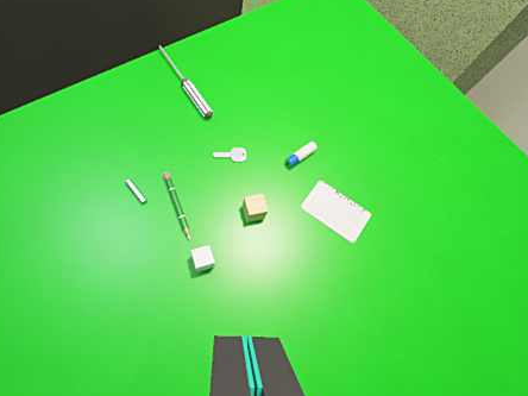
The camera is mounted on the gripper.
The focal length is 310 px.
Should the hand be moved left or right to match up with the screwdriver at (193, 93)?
Left, as far as I can tell.
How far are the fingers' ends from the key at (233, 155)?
About 14 inches straight-line.
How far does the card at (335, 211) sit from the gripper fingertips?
The gap is 14 inches.
